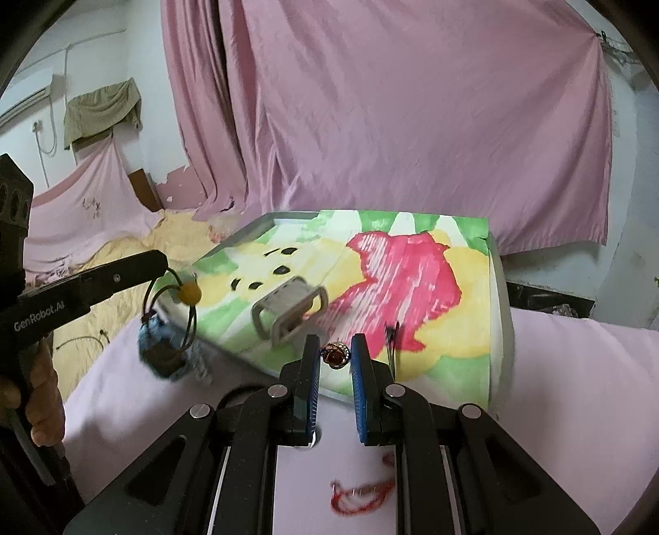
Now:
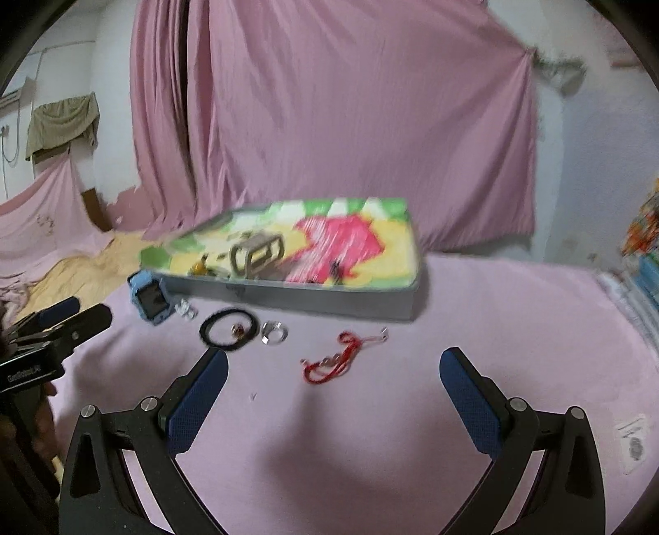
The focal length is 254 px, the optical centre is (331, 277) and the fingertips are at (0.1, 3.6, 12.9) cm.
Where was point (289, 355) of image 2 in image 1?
[318, 471]
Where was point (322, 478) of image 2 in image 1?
out of view
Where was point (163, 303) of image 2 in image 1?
[178, 362]
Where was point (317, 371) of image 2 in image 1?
[350, 499]
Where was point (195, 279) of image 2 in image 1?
[213, 342]
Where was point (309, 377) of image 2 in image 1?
[338, 506]
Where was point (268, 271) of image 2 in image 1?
[307, 333]
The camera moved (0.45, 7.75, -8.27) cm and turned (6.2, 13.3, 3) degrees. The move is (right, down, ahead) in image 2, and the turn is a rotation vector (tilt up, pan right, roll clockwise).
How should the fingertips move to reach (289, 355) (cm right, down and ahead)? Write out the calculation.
In image 1: (318, 471)
Lens distortion: too large to triangulate
Depth: about 19.2 cm
Right of the camera: about -3.3 cm
Down from the camera: about 6.2 cm
From the fingertips = (right, down, depth) - fingertips = (-3.3, 6.2, 19.2) - (0.1, 3.6, 12.9) = (-3.4, 2.6, 6.3) cm
Would closing now pinch that exact spot? no
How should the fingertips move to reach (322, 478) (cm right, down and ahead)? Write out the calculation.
In image 1: out of view, so can't triangulate
Depth: about 11.0 cm
Right of the camera: about -0.5 cm
Down from the camera: about 11.3 cm
From the fingertips = (right, down, depth) - fingertips = (-0.5, 11.3, 11.0) - (0.1, 3.6, 12.9) = (-0.6, 7.7, -1.9) cm
Would closing now pinch that exact spot? no
